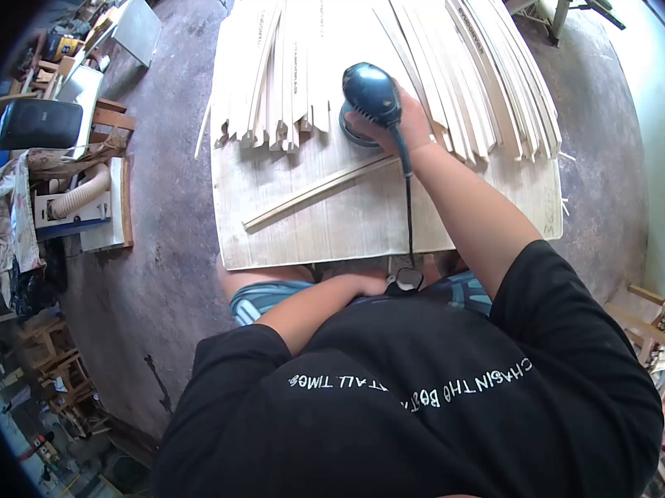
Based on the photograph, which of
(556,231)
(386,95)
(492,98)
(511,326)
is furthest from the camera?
(556,231)

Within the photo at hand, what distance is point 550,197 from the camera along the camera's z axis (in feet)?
1.25

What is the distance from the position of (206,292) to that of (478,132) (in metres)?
1.31

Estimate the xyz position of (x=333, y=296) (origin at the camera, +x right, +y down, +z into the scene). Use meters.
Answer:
(0.001, 0.086, 0.455)

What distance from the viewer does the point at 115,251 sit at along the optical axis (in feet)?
4.38

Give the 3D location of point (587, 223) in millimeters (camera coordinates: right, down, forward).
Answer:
(1315, -154, 825)

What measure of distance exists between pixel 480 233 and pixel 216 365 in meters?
0.35

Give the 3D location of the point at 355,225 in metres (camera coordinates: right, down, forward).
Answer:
(0.042, -0.043, 0.468)

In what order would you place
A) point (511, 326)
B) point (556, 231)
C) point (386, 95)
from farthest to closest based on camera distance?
point (556, 231), point (386, 95), point (511, 326)

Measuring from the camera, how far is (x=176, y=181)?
116.8 centimetres

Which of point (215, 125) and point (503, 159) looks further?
point (215, 125)

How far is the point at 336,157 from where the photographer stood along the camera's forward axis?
0.46m

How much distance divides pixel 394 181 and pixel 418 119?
0.13 m

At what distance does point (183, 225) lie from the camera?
3.931 feet

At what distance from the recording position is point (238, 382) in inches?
8.59

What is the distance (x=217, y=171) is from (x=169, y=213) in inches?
38.06

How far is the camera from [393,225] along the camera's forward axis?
0.46m

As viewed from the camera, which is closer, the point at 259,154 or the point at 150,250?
the point at 259,154

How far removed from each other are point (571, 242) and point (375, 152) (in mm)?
1164

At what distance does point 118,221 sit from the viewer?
121.5cm

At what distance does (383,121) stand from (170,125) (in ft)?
4.66

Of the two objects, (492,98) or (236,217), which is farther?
(236,217)

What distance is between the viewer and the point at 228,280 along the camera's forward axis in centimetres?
55.5
